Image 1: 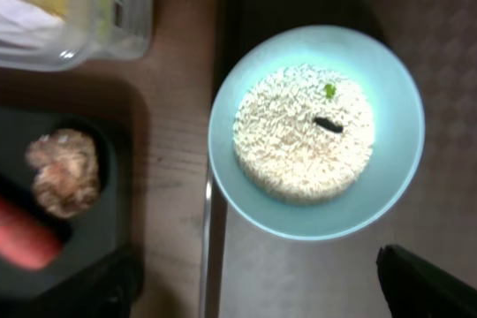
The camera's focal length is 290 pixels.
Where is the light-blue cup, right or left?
Right.
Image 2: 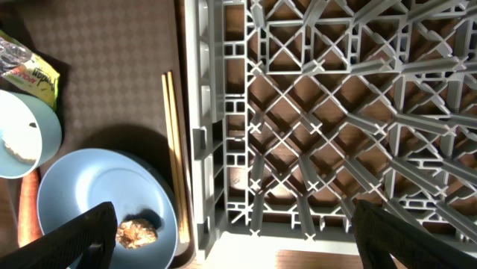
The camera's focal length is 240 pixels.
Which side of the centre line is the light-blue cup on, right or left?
Left.
